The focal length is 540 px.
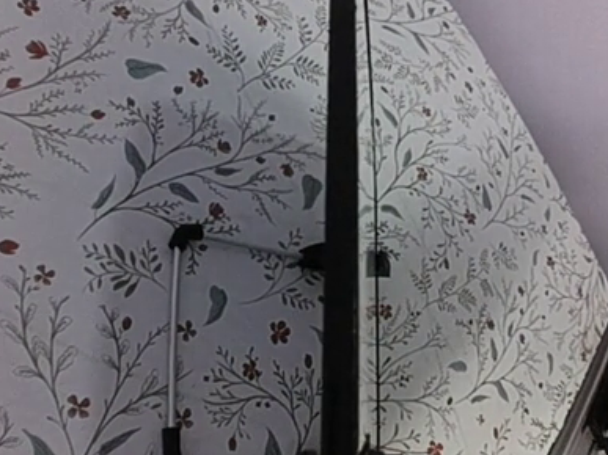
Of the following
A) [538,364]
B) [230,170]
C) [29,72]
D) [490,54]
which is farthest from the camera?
[490,54]

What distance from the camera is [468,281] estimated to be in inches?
19.83

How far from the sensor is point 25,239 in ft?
0.92

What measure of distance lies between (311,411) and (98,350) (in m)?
0.15

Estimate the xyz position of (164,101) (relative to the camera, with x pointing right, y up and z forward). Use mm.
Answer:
(-101, 90, 370)

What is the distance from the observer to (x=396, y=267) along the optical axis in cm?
45.1

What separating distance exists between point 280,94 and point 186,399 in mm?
259

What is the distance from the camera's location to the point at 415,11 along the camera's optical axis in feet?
2.12

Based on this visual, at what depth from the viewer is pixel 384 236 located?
0.46 meters

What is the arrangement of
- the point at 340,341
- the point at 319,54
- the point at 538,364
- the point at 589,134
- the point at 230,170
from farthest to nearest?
the point at 589,134, the point at 538,364, the point at 319,54, the point at 230,170, the point at 340,341

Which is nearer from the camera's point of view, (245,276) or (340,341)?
(340,341)

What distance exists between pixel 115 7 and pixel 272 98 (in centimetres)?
14.9

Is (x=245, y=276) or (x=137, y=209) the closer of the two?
(x=137, y=209)

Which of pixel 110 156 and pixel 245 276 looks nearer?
pixel 110 156

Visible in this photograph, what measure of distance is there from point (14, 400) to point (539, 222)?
60.7 cm

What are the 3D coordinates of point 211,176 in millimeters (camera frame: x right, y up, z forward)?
(-65, 36, 372)

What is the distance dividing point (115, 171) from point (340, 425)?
288 millimetres

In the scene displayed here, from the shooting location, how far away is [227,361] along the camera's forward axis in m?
0.33

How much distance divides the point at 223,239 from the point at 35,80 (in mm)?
167

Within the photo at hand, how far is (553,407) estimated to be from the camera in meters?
0.52

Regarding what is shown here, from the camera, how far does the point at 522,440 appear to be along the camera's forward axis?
1.529 ft

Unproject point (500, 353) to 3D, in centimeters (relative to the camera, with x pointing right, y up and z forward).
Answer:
(19.1, -12.6, 49.2)

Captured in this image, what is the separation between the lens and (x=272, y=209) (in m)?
0.39
